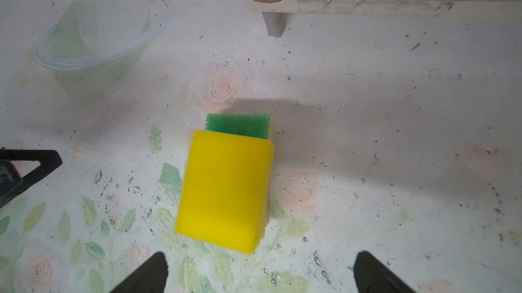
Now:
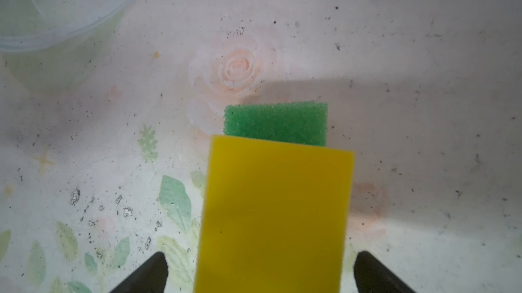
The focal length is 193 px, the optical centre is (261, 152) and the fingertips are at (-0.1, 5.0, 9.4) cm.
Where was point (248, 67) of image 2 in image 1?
[229, 89]
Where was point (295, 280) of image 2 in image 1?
[233, 213]
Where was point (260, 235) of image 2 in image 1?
[216, 187]
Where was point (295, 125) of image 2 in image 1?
[248, 127]
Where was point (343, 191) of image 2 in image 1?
[264, 164]
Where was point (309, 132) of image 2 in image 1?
[256, 132]
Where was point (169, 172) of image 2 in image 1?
[168, 161]
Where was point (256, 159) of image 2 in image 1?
[218, 145]
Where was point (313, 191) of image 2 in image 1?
[246, 162]
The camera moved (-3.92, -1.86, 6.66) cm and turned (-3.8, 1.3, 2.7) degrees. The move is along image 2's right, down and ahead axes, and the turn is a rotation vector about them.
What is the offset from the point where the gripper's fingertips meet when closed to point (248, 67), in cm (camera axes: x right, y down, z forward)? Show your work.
In image 1: (229, 89)
Lens distortion: small
With the camera's turn undone = (229, 89) rotated by (3.8, -1.3, -2.7) degrees = (220, 76)
Shift in x = 220 − 248 = -28 px
Pixels from centre = 220 − 261 = -41 px
Depth = (focal length × move right − pixels from centre × move ahead) / shift = (193 × (-3.92) − (-41) × 6.66) / (-28) = (-756.56 − (-273.06)) / (-28) = -483.5 / (-28) = 17.3 cm
Right of the camera ≈ -1.1 cm
Down from the camera ≈ -7.2 cm
Offset = (right, down, depth) − fingertips = (-1.1, -7.2, 17.3) − (-0.1, 5.0, 9.4) = (-1.0, -12.2, 7.9) cm
If I closed now, would that point be between the fingertips? no
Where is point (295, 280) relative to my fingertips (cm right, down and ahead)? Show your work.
In image 1: (233, 213)
Lens distortion: small
With the camera's turn undone = (233, 213) rotated by (3.8, -1.3, -2.7) degrees = (232, 201)
Shift in y = 201 − 280 = -79 px
Pixels from centre = 201 − 152 = 49 px
Depth = (focal length × move down − pixels from centre × move ahead) / shift = (193 × (-1.86) − 49 × 6.66) / (-79) = (-358.98 − 326.34) / (-79) = -685.32 / (-79) = 8.7 cm
Right of the camera ≈ 1.5 cm
Down from the camera ≈ 5.4 cm
Offset = (right, down, depth) − fingertips = (1.5, 5.4, 8.7) − (-0.1, 5.0, 9.4) = (1.6, 0.4, -0.7) cm
If I closed now, would that point be between the fingertips? yes
